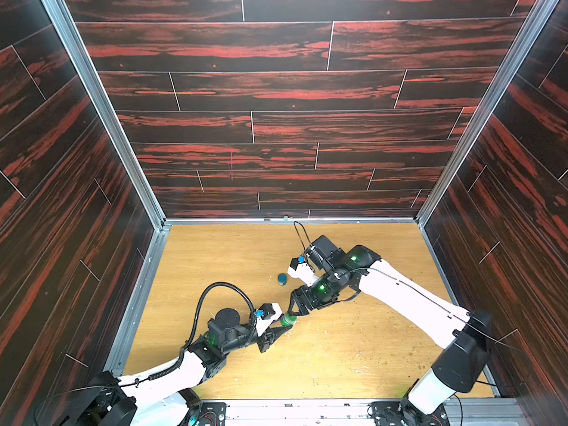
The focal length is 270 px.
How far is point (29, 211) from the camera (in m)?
0.614
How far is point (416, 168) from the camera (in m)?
1.049
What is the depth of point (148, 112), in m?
0.870
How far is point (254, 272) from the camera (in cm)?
106.0
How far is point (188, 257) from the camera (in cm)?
111.3
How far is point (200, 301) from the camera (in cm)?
71.2
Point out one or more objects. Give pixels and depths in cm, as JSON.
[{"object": "front aluminium rail", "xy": [252, 422], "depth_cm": 75.1}]
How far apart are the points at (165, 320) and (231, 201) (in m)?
0.540
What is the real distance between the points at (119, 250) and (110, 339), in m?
0.301
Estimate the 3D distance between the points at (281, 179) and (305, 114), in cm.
27.2
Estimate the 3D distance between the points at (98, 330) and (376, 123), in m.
1.111
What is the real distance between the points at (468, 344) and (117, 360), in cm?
94.9
